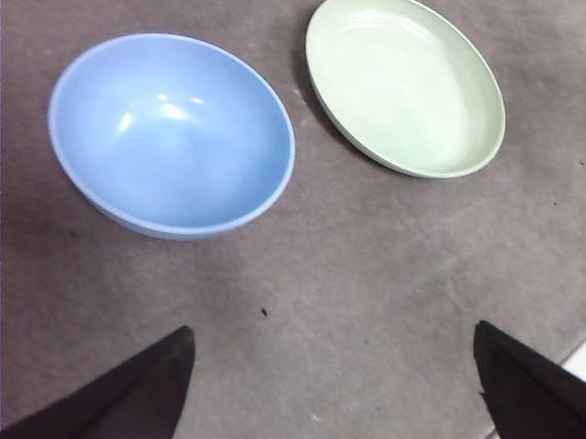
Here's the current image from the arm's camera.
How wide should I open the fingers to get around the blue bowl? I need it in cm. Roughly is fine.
13
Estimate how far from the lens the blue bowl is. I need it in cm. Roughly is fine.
32
